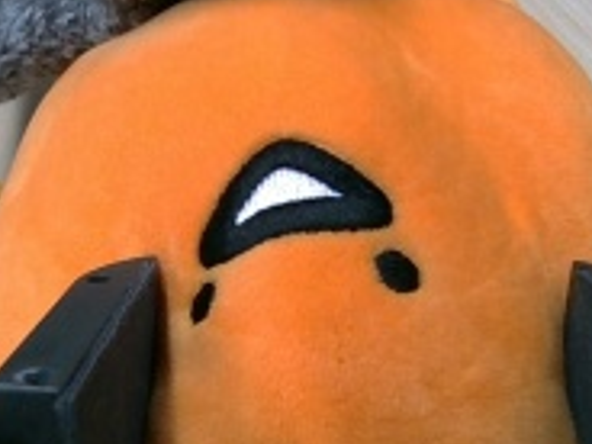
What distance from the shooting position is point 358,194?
0.090 metres

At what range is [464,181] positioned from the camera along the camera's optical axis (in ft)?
0.307

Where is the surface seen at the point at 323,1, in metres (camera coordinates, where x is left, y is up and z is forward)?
(-0.005, 0.036, 0.118)

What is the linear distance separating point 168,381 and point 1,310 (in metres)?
0.028

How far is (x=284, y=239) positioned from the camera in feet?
0.289

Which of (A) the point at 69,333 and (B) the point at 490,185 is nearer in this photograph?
(A) the point at 69,333

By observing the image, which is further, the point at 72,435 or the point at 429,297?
the point at 429,297

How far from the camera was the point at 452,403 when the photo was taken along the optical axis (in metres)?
0.084

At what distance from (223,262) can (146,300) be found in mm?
11

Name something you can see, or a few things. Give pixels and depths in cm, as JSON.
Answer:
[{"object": "orange plush toy", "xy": [413, 65], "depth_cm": 9.8}]

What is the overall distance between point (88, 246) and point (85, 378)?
1.29 inches

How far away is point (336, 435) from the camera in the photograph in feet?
0.264

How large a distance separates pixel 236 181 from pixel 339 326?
0.077 ft

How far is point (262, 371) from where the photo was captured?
0.082 metres

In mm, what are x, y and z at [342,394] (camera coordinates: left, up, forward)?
(-6, -20, 82)

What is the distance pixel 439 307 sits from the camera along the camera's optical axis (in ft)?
0.287

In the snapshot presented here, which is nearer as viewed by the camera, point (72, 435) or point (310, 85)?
point (72, 435)

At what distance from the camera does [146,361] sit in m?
0.086
